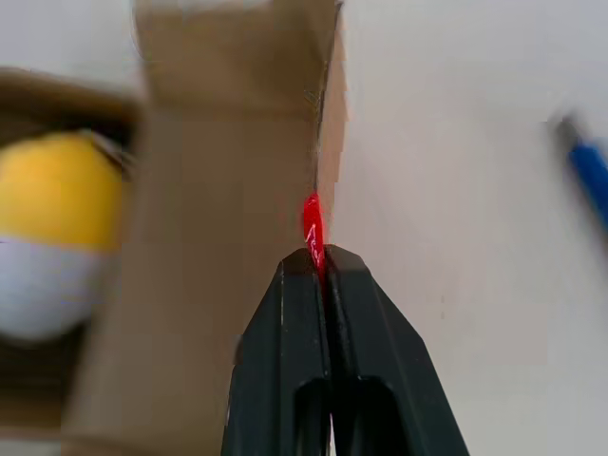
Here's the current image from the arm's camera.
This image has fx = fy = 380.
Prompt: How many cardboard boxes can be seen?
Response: One box

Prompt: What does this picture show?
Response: It shows a dark gripper with a bit of red at its tip next to an open cardboard box on a pale surface.

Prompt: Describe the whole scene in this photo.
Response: A dark gripper with a small red piece at its tip reaches over a pale surface, beside an open brown cardboard box. A rounded yellow and white object sits inside the box on the left. A slim blue object with a dark end lies at the right edge, and much of the background is blurry.

Prompt: From the point at pixel 313,221, how far is pixel 574,175 (centimeters)? No need to be exact. Don't use digits.
Response: Sixteen centimetres.

Prompt: For this image, determine the depth of the point at pixel 589,175. (in centimeters) No need to be exact. Don't use digits.
Response: Seventeen centimetres.

